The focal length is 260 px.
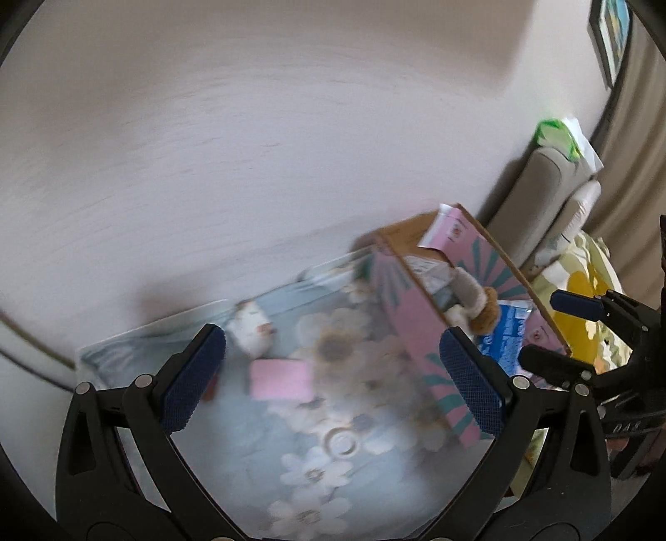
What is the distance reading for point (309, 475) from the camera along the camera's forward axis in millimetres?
204

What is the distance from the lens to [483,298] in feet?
0.94

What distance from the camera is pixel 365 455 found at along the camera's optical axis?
0.732ft

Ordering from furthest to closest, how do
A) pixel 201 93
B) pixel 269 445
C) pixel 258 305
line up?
pixel 258 305
pixel 269 445
pixel 201 93

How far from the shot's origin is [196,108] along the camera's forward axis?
0.14 metres

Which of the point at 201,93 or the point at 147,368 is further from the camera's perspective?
the point at 147,368

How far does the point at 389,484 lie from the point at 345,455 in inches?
2.46

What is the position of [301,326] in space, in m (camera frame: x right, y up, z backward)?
(-0.037, -0.066, -0.314)

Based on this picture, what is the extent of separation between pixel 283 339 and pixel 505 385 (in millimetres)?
267

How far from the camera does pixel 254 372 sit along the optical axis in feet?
0.89

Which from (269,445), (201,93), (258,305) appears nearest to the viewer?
(201,93)

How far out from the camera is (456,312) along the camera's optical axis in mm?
284

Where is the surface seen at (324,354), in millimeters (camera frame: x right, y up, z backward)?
(-8, -97, -294)

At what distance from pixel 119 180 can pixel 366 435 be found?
32.9cm

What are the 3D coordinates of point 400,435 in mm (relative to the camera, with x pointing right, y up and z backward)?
(79, -184, -240)

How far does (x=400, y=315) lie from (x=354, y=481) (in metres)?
0.21

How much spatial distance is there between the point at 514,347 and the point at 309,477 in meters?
0.29

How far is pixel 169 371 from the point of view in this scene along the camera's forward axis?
0.07 metres

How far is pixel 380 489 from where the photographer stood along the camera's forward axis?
0.20 m

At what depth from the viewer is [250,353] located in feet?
0.93

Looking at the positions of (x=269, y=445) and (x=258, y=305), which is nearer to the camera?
(x=269, y=445)

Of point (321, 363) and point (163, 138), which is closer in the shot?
point (163, 138)

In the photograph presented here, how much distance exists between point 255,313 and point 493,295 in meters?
0.31
